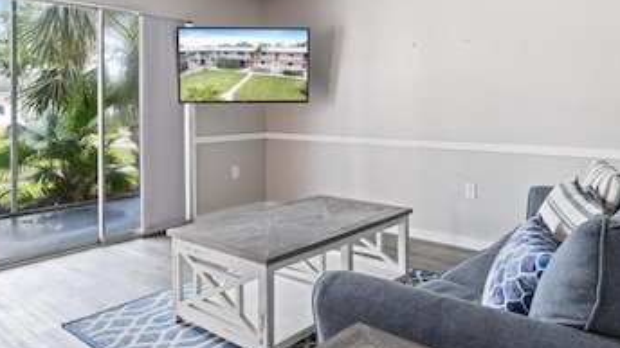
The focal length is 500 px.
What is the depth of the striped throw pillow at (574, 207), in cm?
183.0
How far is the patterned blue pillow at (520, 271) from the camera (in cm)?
151.4
